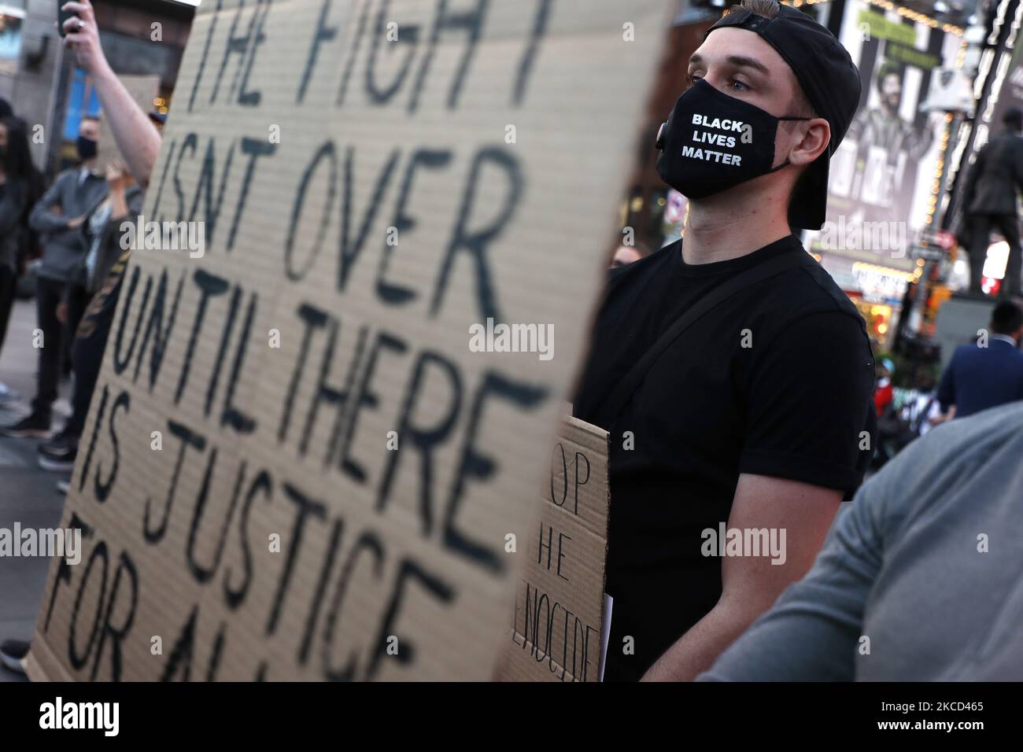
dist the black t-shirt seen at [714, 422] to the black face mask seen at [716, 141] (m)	0.35
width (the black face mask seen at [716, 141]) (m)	0.18
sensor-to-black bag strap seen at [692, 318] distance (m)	1.79
